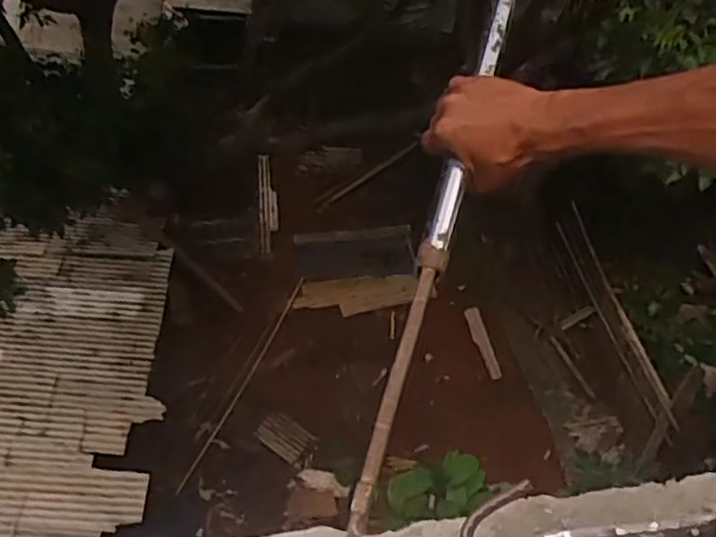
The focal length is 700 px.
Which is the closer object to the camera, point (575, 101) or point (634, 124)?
point (634, 124)

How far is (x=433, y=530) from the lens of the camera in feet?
1.709

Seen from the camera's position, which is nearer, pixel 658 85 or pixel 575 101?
pixel 658 85

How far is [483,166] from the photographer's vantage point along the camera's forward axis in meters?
0.591

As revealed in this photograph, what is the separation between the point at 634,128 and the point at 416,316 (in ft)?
0.655

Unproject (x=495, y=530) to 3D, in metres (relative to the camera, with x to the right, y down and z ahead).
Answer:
(0.100, 0.191, 0.519)

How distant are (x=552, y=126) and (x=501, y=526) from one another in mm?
301

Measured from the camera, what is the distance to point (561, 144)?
541mm

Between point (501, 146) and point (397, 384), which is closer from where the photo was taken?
point (397, 384)

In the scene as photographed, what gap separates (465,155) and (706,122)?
7.40 inches

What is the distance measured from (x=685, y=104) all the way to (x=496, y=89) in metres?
0.160

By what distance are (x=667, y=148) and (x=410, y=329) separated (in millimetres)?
215

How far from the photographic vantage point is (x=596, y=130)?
51.4 cm

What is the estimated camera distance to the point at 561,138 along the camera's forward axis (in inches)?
21.18

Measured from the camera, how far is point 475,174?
597mm

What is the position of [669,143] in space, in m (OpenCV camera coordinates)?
(0.211, -0.085, 0.483)

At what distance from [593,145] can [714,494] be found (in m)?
0.282

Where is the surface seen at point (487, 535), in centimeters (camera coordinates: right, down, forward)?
(9.4, 19.4, 51.7)

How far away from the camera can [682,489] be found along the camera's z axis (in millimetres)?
555

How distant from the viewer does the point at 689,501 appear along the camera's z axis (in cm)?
54.3

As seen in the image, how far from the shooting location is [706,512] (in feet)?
1.741
